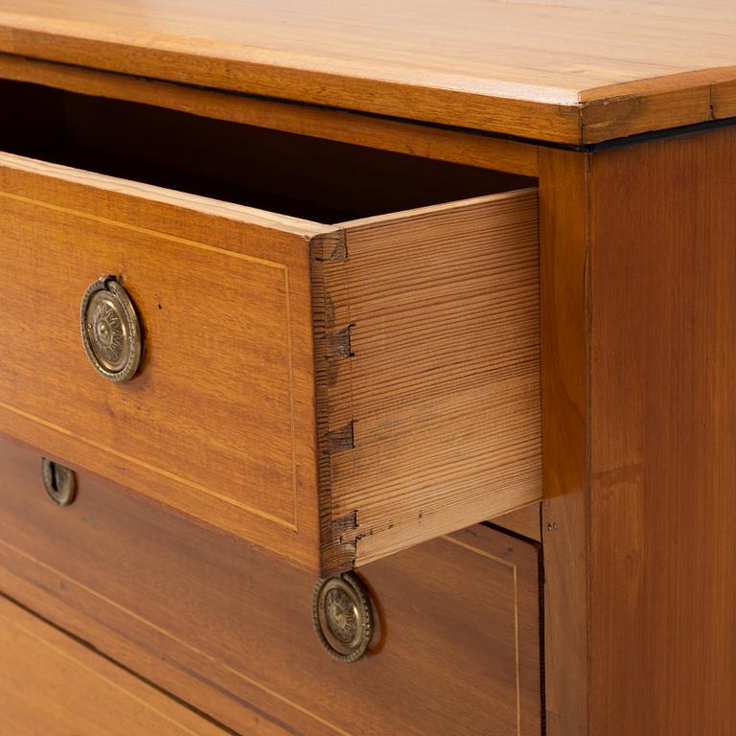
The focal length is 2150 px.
Query: The drawer pull ring at (110, 330) — depth (millimeters)? A rough figure will do.
Result: I'd estimate 1107 mm.
Query: The surface at (429, 398) — depth (millimeters)? A rough figure will do.
Result: I'd estimate 1029 mm.
Query: The surface at (260, 270) — depth (millimeters)? A rough figure will do.
Result: I'd estimate 1004 mm.
Query: The surface at (451, 449) — depth (millimeters)? A rough figure will do.
Result: I'd estimate 1047 mm.
Query: The surface at (151, 327) — depth (millimeters)? A rough figure will do.
Result: I'd estimate 1082 mm.
Query: what's the real distance the drawer pull ring at (110, 330) to the surface at (151, 327)
Measure in millimeters. A rough figure will do.
Result: Looks like 35 mm.
Query: How far do you reckon the surface at (451, 449) is from the surface at (429, 398) (millimeters)? A rough figure will do.
Result: Straight line: 33 mm.
